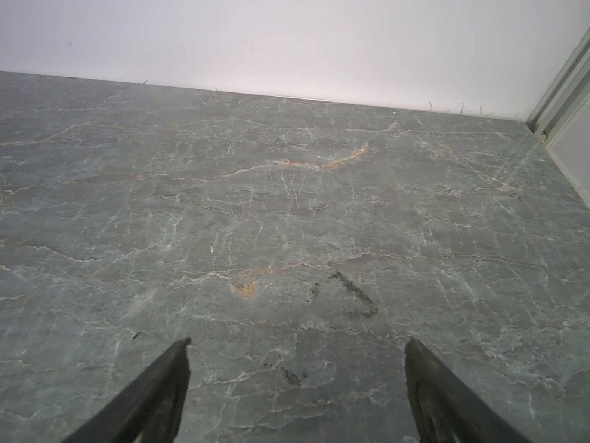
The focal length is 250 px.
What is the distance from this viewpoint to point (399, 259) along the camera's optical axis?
0.211 metres

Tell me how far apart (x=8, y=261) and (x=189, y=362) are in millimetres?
184

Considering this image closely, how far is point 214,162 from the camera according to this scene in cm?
29.0

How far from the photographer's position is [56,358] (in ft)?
0.548

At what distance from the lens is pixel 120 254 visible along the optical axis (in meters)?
0.215

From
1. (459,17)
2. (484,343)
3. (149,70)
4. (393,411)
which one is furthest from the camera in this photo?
(149,70)

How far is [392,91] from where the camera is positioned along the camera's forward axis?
0.387 m

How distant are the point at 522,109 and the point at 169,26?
1.832 feet

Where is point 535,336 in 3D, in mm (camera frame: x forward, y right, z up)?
(174, 164, -73)

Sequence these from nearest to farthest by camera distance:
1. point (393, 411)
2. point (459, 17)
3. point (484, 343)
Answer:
point (393, 411) → point (484, 343) → point (459, 17)

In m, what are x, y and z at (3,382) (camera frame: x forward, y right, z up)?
(0.159, -0.179, -0.092)

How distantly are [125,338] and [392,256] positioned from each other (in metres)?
0.206

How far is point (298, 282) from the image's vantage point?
199 mm

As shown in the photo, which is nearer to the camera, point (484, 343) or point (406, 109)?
point (484, 343)

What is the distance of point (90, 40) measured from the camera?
0.427 m

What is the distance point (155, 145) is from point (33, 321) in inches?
7.98

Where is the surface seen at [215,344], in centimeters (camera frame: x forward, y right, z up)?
(17.2, -5.3, -7.7)

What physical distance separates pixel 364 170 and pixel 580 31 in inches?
12.76

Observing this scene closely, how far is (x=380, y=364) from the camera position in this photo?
0.164 metres

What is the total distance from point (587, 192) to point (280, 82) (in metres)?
0.423

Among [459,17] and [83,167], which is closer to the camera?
[83,167]

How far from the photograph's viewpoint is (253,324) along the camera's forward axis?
17.9 cm
